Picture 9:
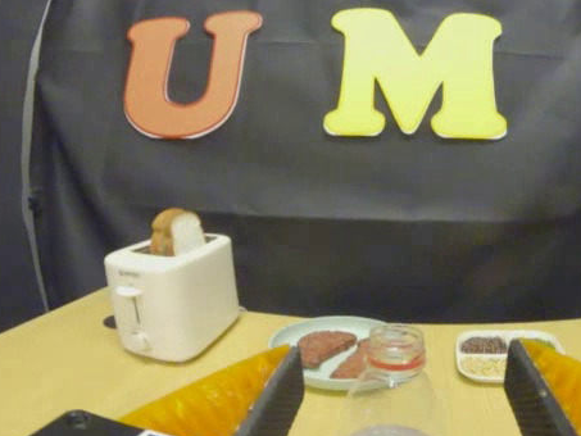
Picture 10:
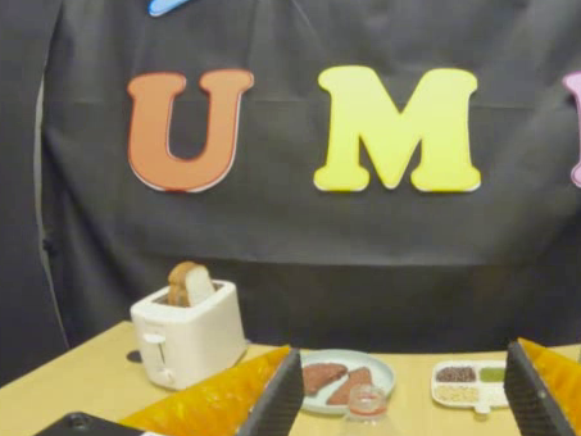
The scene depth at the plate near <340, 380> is six hundred forty-nine millimetres.
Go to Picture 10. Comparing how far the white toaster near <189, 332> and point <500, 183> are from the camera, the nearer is the white toaster near <189, 332>.
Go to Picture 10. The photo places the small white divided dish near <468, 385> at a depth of five hundred eighty-six millimetres.
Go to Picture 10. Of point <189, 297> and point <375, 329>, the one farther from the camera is point <375, 329>.
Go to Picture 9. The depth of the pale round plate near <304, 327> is six hundred thirty millimetres.
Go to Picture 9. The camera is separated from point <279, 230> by seven hundred sixty-five millimetres.
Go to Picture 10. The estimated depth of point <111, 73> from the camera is nine hundred twenty millimetres.
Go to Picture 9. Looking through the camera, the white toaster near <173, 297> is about five hundred fourteen millimetres away.
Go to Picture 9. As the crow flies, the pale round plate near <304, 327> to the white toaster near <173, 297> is two hundred eighteen millimetres.
